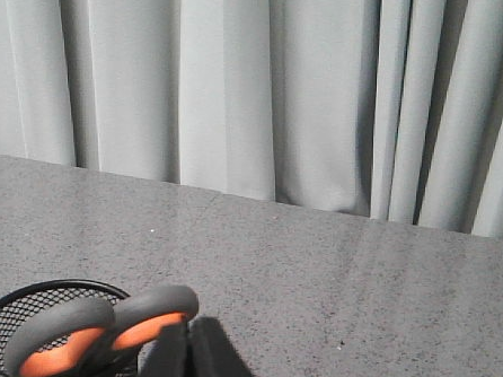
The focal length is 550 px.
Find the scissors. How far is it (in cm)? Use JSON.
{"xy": [100, 325], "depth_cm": 19.8}
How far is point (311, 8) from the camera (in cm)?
63.8
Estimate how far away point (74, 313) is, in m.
0.188
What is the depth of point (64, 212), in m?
0.643
